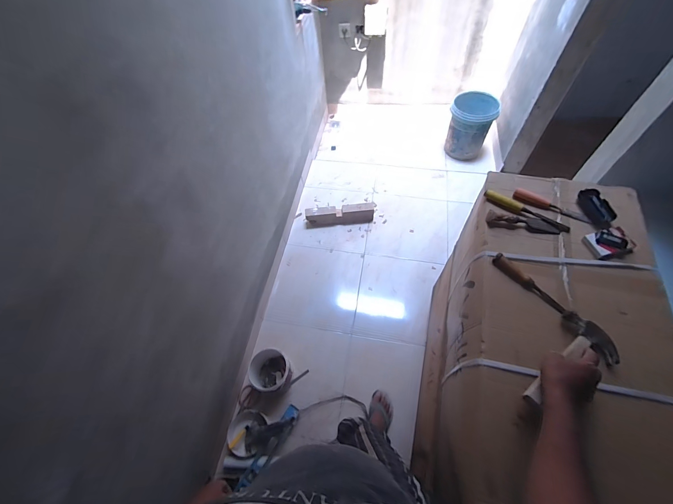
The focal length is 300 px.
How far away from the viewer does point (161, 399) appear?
0.959m

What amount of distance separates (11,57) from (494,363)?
40.05 inches

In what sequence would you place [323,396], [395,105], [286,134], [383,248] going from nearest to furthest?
1. [323,396]
2. [286,134]
3. [383,248]
4. [395,105]

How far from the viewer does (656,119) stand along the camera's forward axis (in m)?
0.874

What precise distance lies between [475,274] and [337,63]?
2.058 m

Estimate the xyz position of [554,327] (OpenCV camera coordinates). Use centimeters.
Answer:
(49.5, 17.1, 67.5)

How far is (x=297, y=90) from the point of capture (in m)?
1.733

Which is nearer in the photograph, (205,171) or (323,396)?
(205,171)

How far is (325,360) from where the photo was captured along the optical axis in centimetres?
148.7

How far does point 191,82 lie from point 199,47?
0.380 ft

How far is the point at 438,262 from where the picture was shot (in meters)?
1.720

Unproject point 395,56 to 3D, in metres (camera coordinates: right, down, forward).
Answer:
(0.427, -1.402, 2.133)

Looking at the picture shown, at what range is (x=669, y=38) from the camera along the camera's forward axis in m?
1.170

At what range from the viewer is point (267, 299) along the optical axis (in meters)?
1.652

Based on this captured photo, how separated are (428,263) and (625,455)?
1.169 m

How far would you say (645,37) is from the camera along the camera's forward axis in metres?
1.229

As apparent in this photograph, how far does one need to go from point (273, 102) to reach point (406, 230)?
1.028 m

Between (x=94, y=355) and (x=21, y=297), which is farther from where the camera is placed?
(x=94, y=355)

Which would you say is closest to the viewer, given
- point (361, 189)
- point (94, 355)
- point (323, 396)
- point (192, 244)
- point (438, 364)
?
point (94, 355)

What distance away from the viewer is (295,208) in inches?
78.39

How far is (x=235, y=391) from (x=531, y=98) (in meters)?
2.229

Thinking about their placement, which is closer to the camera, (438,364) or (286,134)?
(438,364)

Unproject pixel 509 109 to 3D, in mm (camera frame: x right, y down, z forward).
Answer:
(1171, -966, 2011)
